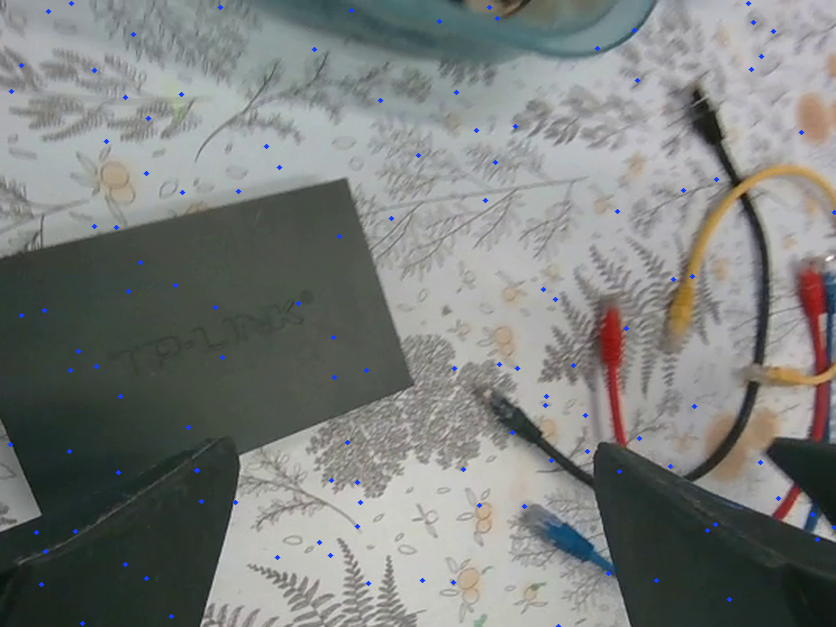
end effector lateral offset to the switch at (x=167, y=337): 3.9 inches to the left
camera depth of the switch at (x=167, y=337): 9.5 inches
